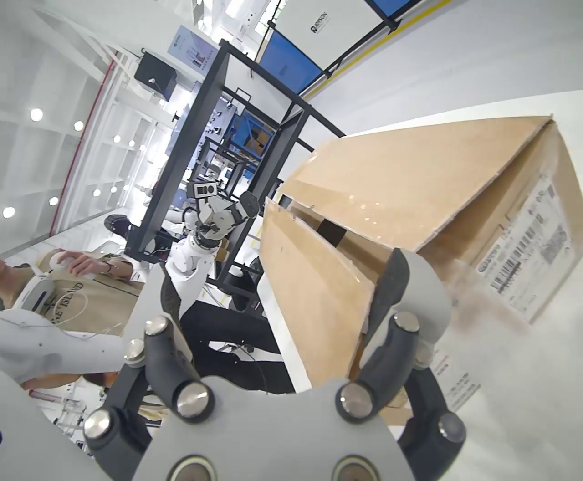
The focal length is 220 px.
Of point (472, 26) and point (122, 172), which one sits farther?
point (122, 172)

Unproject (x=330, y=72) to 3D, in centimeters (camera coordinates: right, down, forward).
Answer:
(64.5, -237.9, 295.9)

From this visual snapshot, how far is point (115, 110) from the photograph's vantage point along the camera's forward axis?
437.9 centimetres

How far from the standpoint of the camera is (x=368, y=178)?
0.195 meters

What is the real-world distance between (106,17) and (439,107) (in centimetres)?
391.5

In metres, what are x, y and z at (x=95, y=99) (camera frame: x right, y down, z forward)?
(-3.722, -2.808, 4.047)

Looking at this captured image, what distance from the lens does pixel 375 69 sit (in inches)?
78.54

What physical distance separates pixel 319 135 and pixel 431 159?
2.452 meters

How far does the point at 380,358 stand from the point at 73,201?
20.584 ft

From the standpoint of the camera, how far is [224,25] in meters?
3.814

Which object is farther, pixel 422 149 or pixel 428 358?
pixel 422 149

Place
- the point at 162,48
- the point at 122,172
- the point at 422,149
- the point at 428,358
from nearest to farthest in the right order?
the point at 428,358 < the point at 422,149 < the point at 162,48 < the point at 122,172

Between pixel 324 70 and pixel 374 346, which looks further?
pixel 324 70

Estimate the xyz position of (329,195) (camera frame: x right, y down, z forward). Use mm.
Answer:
(47, -48, 234)

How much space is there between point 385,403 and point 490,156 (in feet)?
0.484

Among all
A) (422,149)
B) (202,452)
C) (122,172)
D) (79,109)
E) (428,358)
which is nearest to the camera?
(202,452)

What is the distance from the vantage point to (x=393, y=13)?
183.7 centimetres

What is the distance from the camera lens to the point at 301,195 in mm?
296

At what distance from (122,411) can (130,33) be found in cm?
418.6

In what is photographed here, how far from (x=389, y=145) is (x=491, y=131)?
0.081 meters

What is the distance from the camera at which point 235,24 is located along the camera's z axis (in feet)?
12.544

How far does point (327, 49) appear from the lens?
8.619ft

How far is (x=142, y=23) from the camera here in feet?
8.306
